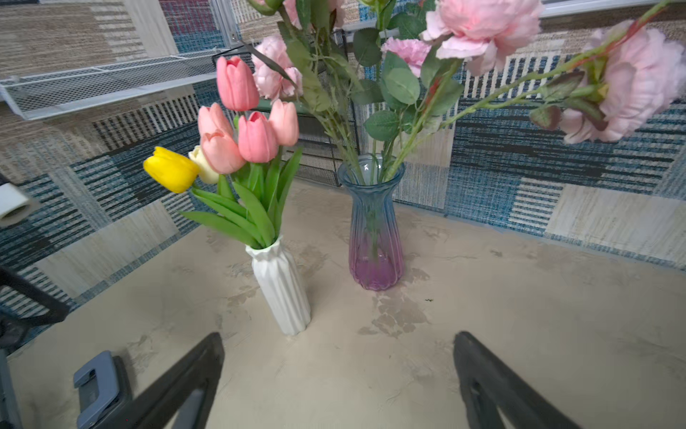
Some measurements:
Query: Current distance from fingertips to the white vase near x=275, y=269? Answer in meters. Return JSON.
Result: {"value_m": 0.25}
